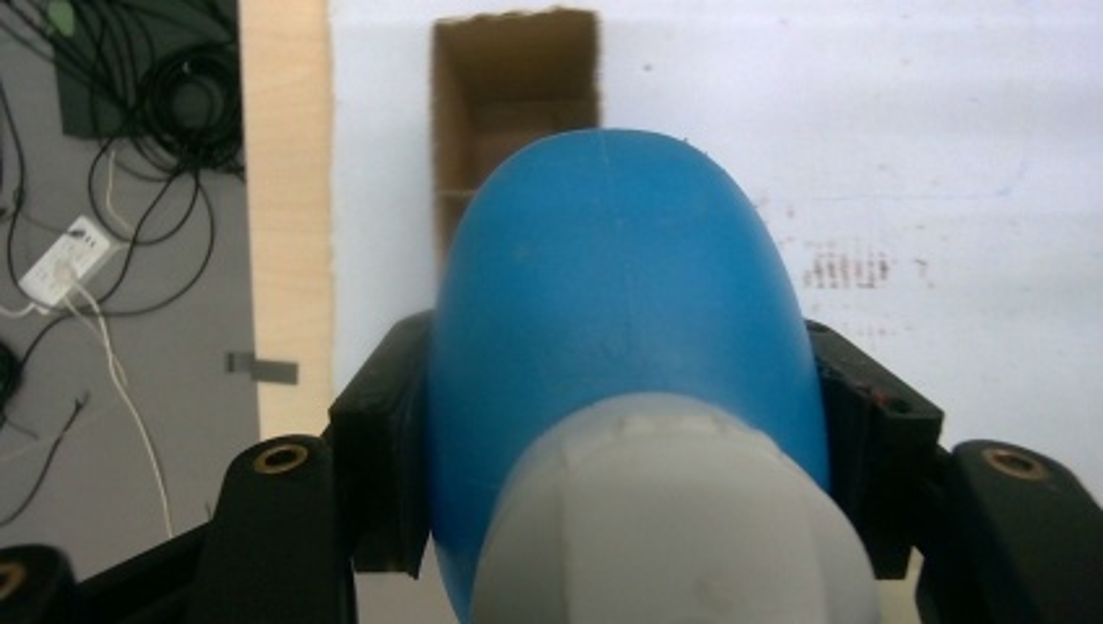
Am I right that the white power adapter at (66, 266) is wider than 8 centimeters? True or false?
True
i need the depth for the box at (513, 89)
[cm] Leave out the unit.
45.9
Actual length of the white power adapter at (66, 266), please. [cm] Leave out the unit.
22.7
